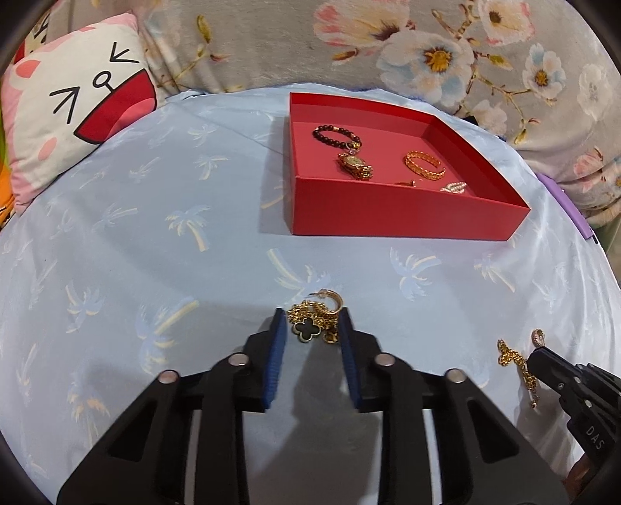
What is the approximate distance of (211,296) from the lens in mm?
132

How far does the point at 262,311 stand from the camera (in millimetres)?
131

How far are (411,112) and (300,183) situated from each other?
0.991 feet

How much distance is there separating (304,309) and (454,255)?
13.7cm

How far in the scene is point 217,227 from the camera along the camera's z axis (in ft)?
0.555

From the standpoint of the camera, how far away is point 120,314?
11.2 cm

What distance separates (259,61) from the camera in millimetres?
363

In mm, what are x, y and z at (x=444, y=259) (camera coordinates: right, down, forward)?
(110, 6, 174)

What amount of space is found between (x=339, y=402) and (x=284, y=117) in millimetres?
359

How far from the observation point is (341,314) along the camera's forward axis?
4.54 inches

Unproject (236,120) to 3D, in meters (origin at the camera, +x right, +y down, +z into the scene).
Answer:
(-0.109, -0.191, 0.297)

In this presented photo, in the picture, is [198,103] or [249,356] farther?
[198,103]

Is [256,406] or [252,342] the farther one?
[252,342]

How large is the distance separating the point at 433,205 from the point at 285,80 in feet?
1.436

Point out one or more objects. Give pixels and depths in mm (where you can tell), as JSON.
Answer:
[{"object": "bead bracelet", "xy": [335, 135]}, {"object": "cat cushion", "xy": [73, 100]}, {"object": "gold bangle", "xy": [424, 164]}, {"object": "clover pendant", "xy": [309, 329], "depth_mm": 126}, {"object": "gold watch", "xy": [355, 164], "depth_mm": 224}, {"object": "hoop", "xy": [333, 302]}]

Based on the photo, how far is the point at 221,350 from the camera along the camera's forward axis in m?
0.112

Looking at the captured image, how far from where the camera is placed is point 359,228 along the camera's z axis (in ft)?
0.561

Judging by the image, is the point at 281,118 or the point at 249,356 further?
the point at 281,118
